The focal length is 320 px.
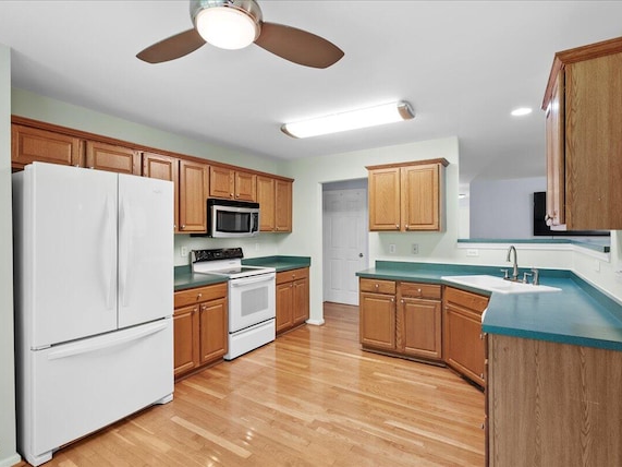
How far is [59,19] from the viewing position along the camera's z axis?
1647 mm

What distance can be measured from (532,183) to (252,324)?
7.23 metres

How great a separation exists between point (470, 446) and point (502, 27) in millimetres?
2453

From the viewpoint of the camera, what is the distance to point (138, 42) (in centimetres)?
185

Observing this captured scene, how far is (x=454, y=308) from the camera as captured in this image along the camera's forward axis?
305cm

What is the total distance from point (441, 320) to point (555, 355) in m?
1.86

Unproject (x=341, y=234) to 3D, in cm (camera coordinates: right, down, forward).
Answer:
(57, 1, 602)

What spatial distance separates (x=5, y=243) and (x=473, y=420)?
3.24 metres

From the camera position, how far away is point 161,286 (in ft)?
8.35

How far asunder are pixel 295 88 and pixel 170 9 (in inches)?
41.8

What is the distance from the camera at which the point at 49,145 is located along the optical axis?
92.5 inches

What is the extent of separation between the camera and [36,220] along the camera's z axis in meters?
1.88

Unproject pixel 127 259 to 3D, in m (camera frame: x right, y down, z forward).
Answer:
(-1.30, 0.18, 2.27)

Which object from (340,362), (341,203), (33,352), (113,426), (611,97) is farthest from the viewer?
(341,203)

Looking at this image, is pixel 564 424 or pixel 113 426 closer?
pixel 564 424

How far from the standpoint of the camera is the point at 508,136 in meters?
3.81

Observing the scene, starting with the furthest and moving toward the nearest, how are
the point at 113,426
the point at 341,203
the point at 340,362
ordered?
1. the point at 341,203
2. the point at 340,362
3. the point at 113,426

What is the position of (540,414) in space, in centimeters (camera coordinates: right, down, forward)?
(101, 79, 142)

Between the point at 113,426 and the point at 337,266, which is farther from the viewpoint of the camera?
the point at 337,266

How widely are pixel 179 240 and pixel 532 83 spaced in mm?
3551

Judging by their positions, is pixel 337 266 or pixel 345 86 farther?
pixel 337 266

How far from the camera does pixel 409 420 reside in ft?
7.55

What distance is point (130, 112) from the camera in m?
2.94
